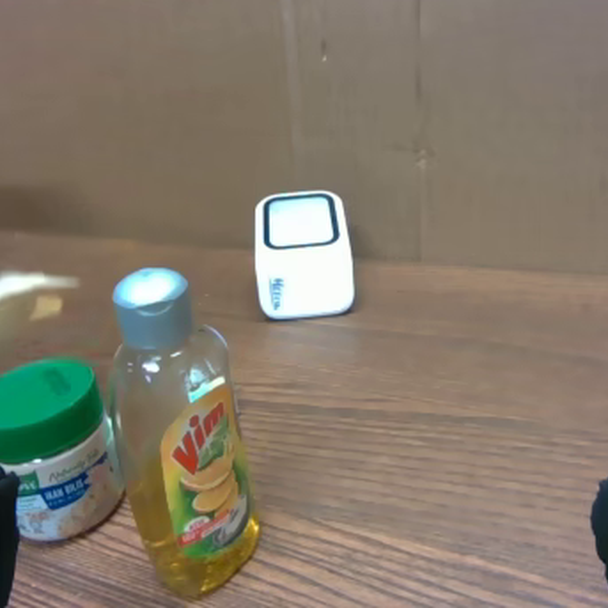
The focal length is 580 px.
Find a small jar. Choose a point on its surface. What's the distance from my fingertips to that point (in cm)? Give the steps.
Where the fingertips would meet: pixel (319, 497), depth ≈ 9.5 cm
Small jar: pixel (36, 419), depth ≈ 29.4 cm
Forward = object depth - fingertip depth = 29.4 - 9.5 = 19.9 cm
Right of the fingertips ≈ -14.6 cm
Down from the fingertips ≈ 3.3 cm
Total distance = √(forward² + right² + down²) = √(19.9² + (-14.6)² + 3.3²) = 24.9 cm
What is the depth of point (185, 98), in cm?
68.2
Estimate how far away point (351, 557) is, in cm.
30.1
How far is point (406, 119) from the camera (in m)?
0.589
